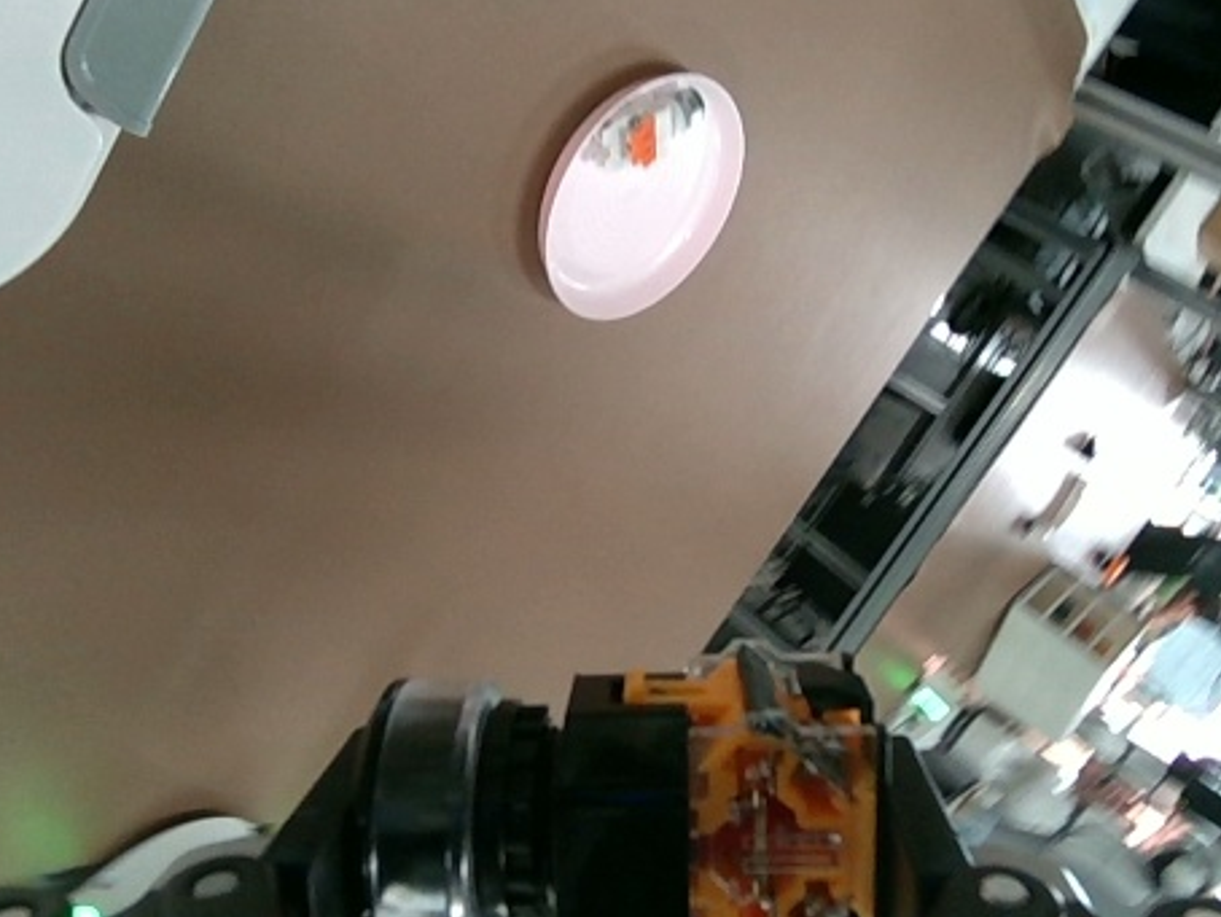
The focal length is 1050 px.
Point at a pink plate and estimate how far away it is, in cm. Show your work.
Position in the image: (649, 173)
Opposite edges: (581, 312), (699, 76)
Apparent size = √((699 - 581)² + (312 - 76)²) = 264 px
Real size ≈ 18.0 cm
Distance = focal length × real size / apparent size = 1050 × 18.0 / 264 = 71.6 cm
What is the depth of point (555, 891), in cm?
12.9
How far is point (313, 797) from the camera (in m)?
0.13
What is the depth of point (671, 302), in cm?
84.6
